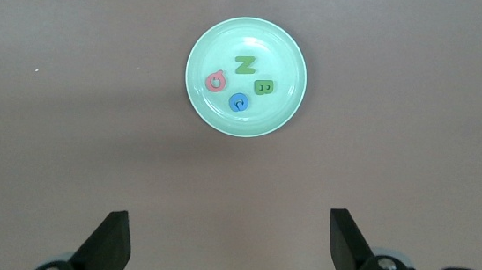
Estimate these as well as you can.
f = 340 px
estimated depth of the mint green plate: 57.8 cm
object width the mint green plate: 19.7 cm
